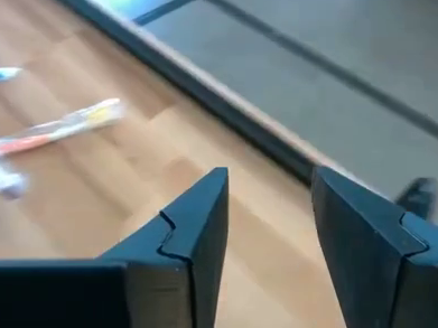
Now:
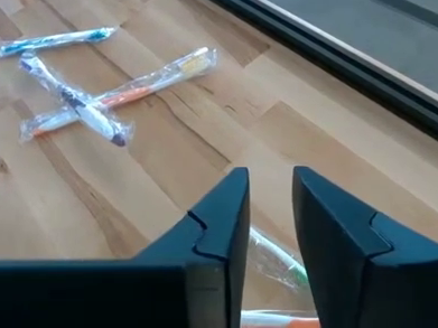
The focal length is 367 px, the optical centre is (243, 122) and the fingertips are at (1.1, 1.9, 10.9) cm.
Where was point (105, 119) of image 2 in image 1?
out of view
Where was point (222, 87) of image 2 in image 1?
[126, 140]
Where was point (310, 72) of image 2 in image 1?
[213, 129]
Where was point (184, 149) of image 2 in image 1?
[82, 203]
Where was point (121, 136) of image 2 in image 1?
[14, 187]
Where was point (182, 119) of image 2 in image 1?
[82, 170]
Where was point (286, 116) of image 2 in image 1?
[188, 172]
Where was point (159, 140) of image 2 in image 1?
[57, 193]
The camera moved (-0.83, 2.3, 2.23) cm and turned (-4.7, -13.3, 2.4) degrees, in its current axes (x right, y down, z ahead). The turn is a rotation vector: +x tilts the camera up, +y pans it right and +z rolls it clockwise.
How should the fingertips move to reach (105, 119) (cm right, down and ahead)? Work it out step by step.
In image 1: out of view, so can't triangulate
Estimated depth ~ 32.4 cm
Right of the camera = (x - centre x) * depth / focal length = (105 - 243) * 32.4 / 367 = -12.2 cm
Down from the camera = (y - centre y) * depth / focal length = (119 - 122) * 32.4 / 367 = -0.3 cm
From the fingertips = (right, down, depth) - fingertips = (-12.2, -0.3, 32.4) - (1.1, 1.9, 10.9) = (-13.3, -2.2, 21.5) cm
Between the fingers? no
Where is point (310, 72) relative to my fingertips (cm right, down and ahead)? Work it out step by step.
In image 1: (213, 129)
Lens distortion: small
Corrected for the turn = (213, 129) rotated by (4.7, 13.3, -2.4) degrees = (298, 98)
Parallax in y = 98 - 72 = 26 px
Pixels from centre = 98 - 122 = -24 px
Depth = (focal length * move down - pixels from centre * move ahead) / parallax = (367 * 2.3 - (-24) * 2.23) / 26 = (844.1 - (-53.52)) / 26 = 897.62 / 26 = 34.5 cm
Right of the camera = (x - centre x) * depth / focal length = (310 - 243) * 34.5 / 367 = 6.3 cm
Down from the camera = (y - centre y) * depth / focal length = (72 - 122) * 34.5 / 367 = -4.7 cm
From the fingertips = (right, down, depth) - fingertips = (6.3, -4.7, 34.5) - (1.1, 1.9, 10.9) = (5.2, -6.6, 23.6) cm
Between the fingers? no
